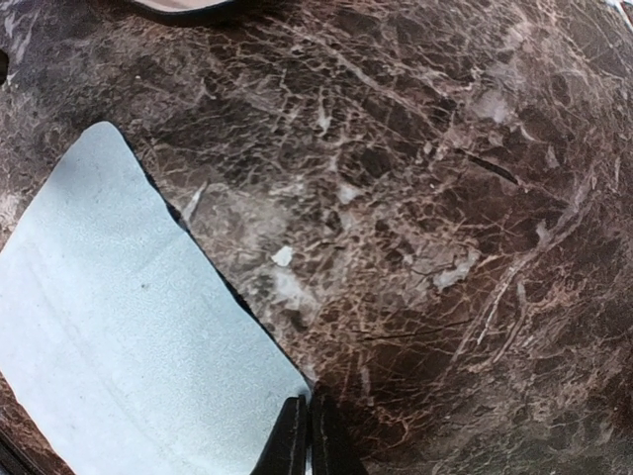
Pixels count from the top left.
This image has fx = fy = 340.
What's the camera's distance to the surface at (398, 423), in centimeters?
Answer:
9
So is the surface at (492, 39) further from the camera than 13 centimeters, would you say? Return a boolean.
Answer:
False
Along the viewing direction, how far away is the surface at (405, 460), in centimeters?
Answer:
9
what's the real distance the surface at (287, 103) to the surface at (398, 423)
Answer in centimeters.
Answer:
10
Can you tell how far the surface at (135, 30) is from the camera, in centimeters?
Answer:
9
